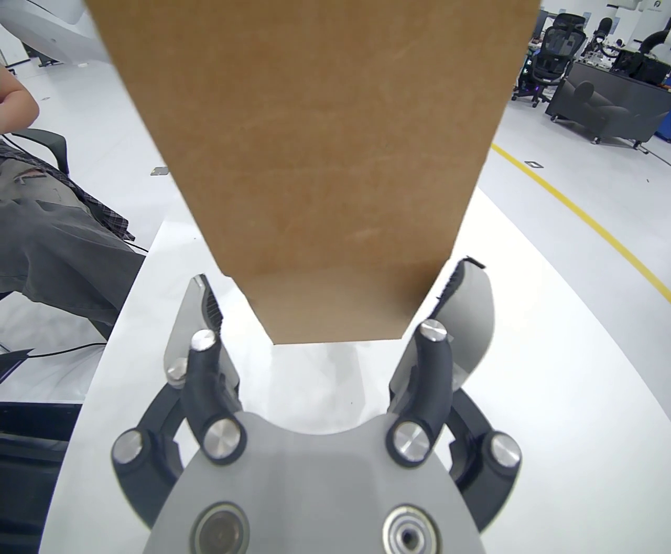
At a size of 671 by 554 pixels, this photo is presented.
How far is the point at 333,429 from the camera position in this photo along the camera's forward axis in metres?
0.228

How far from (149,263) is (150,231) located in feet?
3.639

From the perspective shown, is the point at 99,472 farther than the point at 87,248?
No

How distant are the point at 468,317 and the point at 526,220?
181.0 centimetres

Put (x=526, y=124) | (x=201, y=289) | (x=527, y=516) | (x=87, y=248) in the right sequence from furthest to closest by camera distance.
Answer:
(x=526, y=124) → (x=87, y=248) → (x=527, y=516) → (x=201, y=289)

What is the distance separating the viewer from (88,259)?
1.517 feet

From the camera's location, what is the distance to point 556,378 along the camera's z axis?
0.819 ft

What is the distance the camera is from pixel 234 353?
0.277 meters

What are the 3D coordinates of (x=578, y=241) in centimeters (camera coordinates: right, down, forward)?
(146.1, -15.9, 130.9)

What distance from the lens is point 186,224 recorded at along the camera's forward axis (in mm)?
423

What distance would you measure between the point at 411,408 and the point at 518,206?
194.2cm

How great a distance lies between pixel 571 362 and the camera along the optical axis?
0.853ft

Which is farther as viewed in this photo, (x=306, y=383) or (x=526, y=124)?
(x=526, y=124)

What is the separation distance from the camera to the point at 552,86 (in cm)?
317.4

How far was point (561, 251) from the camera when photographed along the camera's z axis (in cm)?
125.1

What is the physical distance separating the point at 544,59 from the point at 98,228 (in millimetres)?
4998

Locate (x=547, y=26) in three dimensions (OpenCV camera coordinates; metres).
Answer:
(3.007, -3.229, 2.833)

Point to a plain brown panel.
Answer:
(326, 158)
